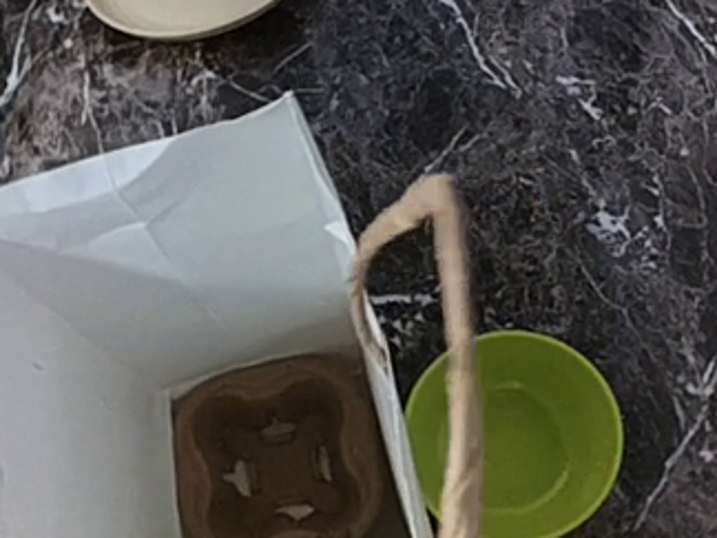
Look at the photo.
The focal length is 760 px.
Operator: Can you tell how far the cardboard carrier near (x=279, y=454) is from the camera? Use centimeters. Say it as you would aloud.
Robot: forty-one centimetres
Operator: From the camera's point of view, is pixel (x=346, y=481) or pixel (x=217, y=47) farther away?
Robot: pixel (x=217, y=47)
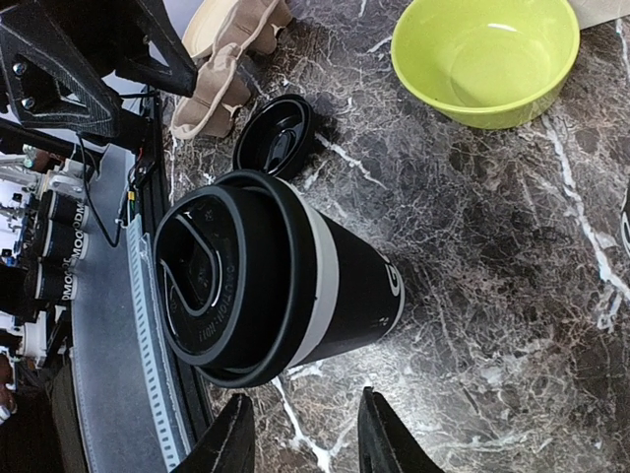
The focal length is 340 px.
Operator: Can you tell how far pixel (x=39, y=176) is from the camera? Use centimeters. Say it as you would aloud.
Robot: one hundred seven centimetres
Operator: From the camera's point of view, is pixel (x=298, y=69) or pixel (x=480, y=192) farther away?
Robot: pixel (x=298, y=69)
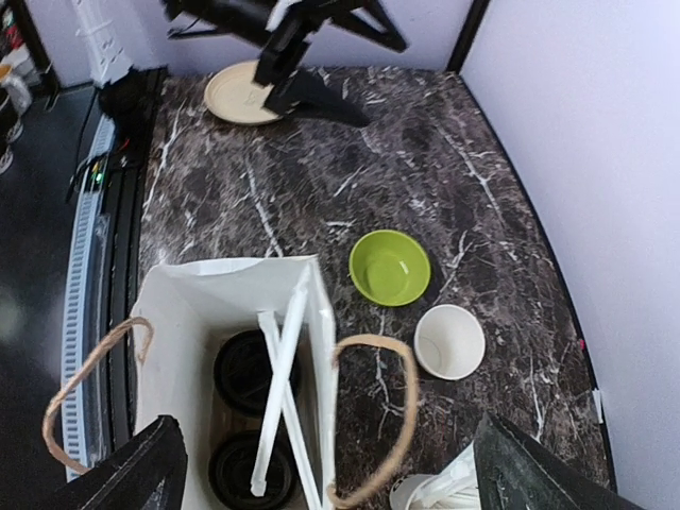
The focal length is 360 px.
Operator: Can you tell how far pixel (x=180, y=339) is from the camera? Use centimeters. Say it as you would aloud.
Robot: twenty-eight centimetres
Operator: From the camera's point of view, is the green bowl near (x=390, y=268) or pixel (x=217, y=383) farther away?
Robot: the green bowl near (x=390, y=268)
